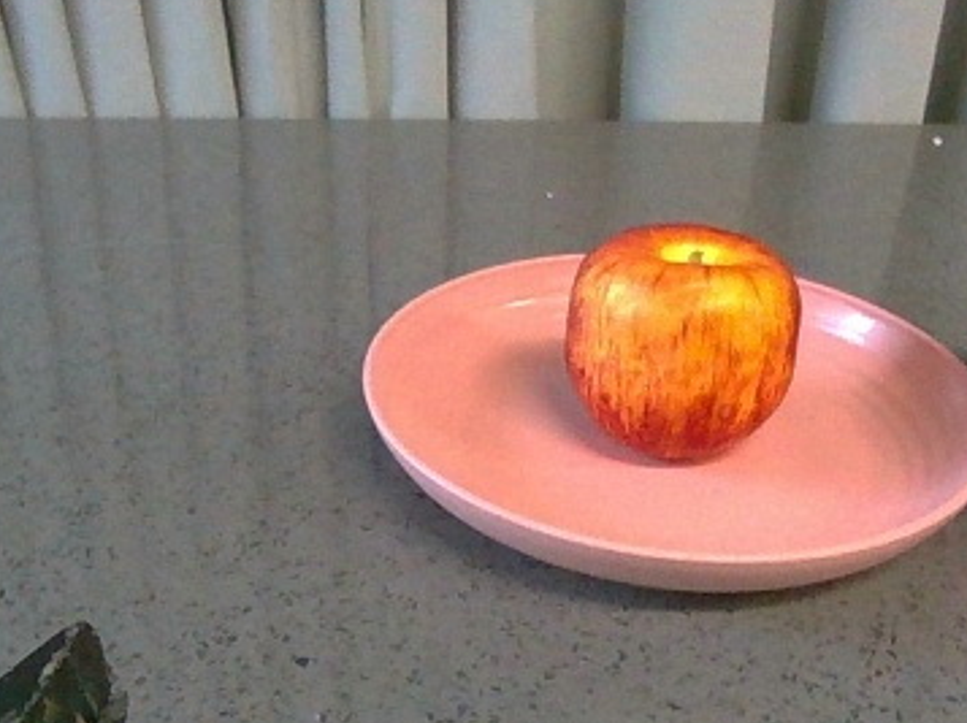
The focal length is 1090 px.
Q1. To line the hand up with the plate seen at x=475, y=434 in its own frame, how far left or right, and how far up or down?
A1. 0.1 centimeters right, 10.9 centimeters down

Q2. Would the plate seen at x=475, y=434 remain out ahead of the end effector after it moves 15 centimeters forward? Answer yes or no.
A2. Yes

